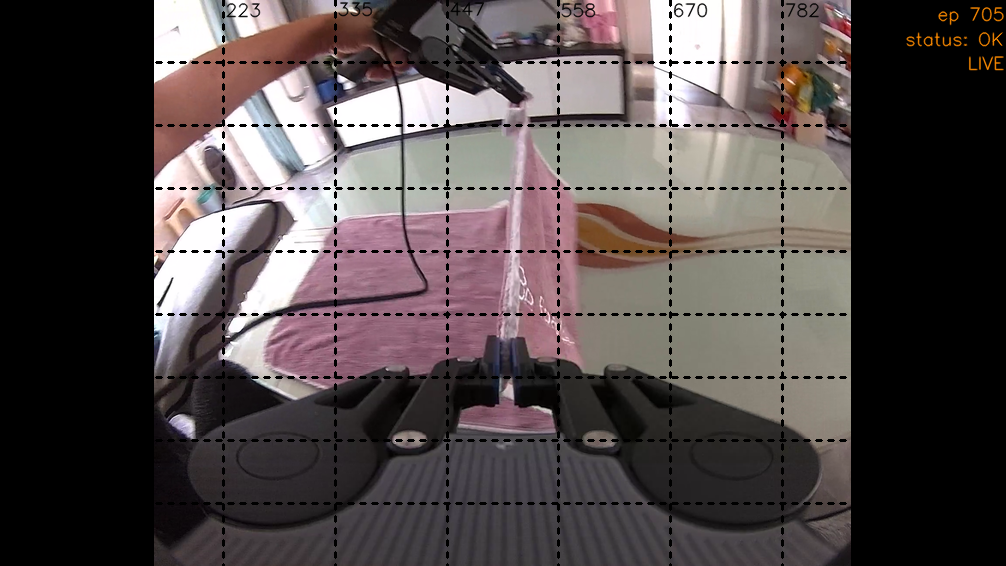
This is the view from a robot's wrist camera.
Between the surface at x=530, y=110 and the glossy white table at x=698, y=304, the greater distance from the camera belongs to the surface at x=530, y=110.
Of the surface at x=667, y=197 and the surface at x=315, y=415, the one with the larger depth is the surface at x=667, y=197.
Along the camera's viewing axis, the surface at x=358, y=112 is 184cm out.
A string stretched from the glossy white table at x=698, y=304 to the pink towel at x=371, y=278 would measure 43cm.
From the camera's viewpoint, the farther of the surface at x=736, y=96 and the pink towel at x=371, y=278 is the surface at x=736, y=96.
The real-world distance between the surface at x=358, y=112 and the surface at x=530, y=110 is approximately 114cm.
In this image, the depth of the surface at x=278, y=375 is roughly 38cm.
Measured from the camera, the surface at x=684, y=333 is 31cm away.
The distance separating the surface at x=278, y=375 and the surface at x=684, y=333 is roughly 54cm.
